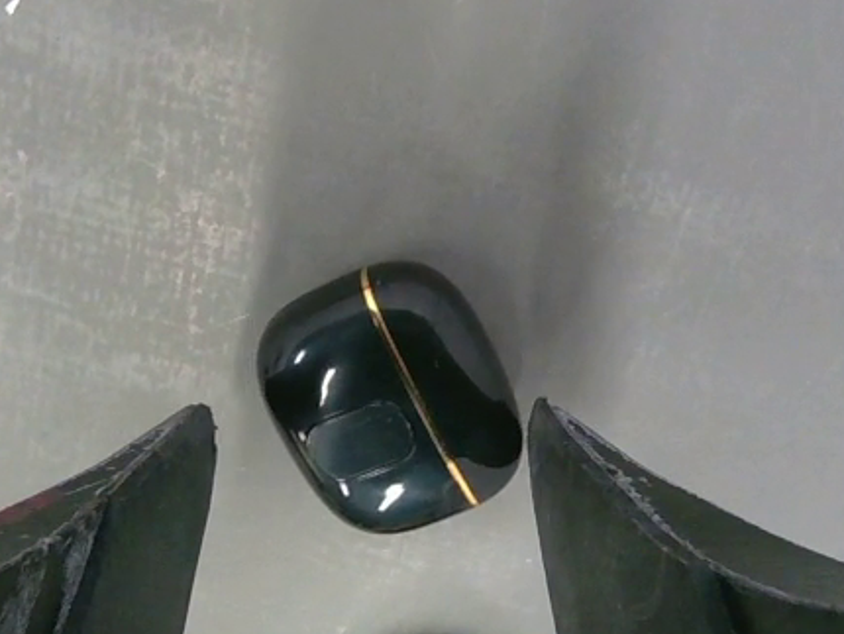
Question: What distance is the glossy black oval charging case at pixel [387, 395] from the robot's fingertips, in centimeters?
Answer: 1.7 cm.

